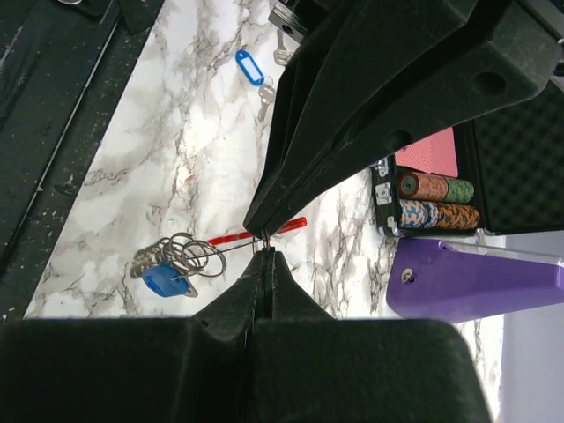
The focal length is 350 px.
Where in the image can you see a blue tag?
(169, 270)

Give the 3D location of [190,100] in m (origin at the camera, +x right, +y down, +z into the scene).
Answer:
(-0.104, -0.126, 0.384)

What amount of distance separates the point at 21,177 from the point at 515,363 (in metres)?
0.765

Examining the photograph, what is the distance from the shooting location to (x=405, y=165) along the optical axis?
510mm

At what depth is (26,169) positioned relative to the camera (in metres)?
0.299

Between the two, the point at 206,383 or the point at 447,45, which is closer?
the point at 206,383

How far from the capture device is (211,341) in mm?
42

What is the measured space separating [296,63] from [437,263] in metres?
0.381

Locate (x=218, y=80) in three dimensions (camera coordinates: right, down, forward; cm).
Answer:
(-7.8, -15.6, 40.6)

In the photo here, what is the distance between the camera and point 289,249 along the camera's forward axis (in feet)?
1.374

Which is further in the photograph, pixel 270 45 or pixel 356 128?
pixel 270 45

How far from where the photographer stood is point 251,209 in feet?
0.519

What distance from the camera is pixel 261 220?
15.4 cm

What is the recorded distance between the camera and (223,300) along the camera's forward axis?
0.307 ft

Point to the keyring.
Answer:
(231, 247)

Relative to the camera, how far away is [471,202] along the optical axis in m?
0.574

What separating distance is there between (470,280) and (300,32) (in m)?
0.368

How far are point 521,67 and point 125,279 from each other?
330 mm

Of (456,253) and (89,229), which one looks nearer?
(89,229)
